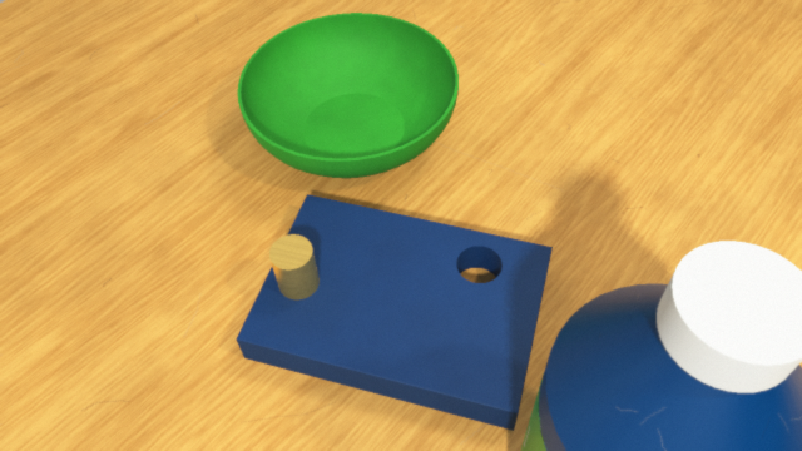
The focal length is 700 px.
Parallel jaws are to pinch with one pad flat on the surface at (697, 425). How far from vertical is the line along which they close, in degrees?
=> ~55 degrees
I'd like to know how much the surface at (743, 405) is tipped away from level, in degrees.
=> ~55 degrees
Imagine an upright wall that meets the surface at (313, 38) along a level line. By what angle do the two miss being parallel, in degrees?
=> ~18 degrees
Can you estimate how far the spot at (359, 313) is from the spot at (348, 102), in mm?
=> ~153 mm
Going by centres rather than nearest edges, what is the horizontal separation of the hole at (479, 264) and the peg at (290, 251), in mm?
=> ~83 mm
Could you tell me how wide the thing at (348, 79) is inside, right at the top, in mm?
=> ~114 mm
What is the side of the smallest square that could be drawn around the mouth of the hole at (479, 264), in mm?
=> ~21 mm
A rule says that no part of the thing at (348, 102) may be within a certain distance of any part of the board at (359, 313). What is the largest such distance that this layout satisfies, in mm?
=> ~11 mm
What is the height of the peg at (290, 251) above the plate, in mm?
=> ~24 mm
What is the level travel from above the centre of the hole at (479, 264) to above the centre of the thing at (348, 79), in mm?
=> ~123 mm
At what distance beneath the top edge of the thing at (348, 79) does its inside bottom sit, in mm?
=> ~35 mm
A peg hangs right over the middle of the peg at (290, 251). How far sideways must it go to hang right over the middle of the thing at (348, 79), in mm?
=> ~115 mm
